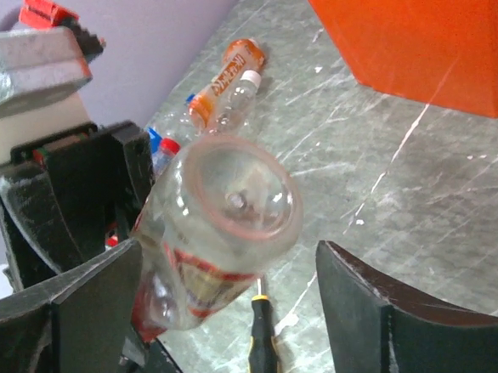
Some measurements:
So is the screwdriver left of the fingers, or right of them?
right
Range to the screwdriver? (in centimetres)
around 35.9 cm
